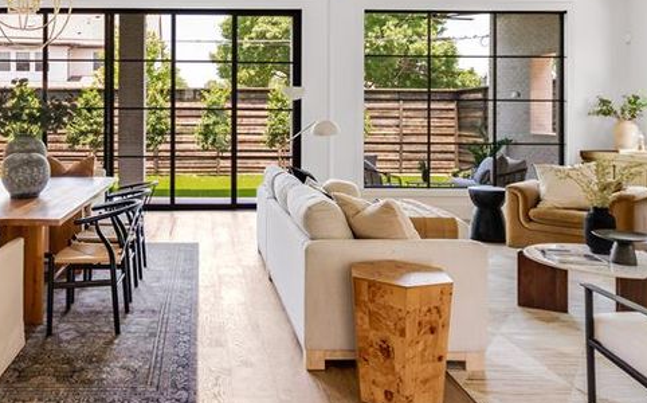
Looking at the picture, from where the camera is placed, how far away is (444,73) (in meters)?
8.06

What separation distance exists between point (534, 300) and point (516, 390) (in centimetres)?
142

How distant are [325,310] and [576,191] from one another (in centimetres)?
363

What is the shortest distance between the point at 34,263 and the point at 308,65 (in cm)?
478

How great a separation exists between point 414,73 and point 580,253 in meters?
4.40

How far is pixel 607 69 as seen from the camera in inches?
318

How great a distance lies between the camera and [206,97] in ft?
25.5

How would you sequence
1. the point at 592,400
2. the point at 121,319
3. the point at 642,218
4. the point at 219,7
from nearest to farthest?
the point at 592,400 < the point at 121,319 < the point at 642,218 < the point at 219,7

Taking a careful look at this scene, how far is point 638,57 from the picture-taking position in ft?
25.9

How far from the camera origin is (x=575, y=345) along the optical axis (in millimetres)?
3734

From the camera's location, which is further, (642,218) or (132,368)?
(642,218)

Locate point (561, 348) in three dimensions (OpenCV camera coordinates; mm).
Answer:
(1189, 735, 3693)

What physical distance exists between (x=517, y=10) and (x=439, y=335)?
6.05 metres

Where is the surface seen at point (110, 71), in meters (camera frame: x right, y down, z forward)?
(-2.63, -1.60, 7.41)

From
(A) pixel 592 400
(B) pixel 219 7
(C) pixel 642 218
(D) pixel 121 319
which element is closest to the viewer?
(A) pixel 592 400

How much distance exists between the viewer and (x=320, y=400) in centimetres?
286

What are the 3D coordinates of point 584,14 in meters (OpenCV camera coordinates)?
(2.99, -2.23, 7.93)

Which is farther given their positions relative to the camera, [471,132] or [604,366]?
[471,132]

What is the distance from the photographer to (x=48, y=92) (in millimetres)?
7374

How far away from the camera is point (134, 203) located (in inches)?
150

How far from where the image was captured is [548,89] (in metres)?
8.18

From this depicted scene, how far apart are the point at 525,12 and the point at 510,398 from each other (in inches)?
239

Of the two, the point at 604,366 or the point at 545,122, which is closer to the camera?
the point at 604,366
